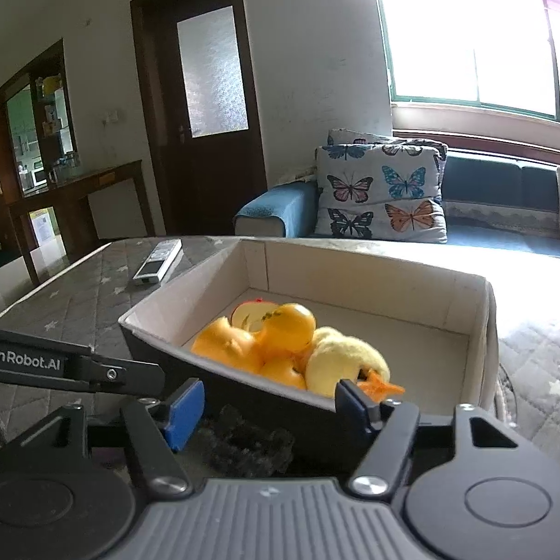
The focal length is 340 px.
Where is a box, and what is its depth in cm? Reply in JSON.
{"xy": [428, 317], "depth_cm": 32.2}
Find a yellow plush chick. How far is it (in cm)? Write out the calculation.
Pixel: (339, 357)
Edges: (304, 372), (377, 352)
Apparent span = √((377 − 304)² + (372 − 352)²) = 76 px
True span ≈ 5.5 cm
Distance from the camera = focal length × true span / apparent span = 340 × 5.5 / 76 = 24.6 cm
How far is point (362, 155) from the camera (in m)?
1.48
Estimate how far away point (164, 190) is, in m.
2.37
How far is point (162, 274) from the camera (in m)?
0.52
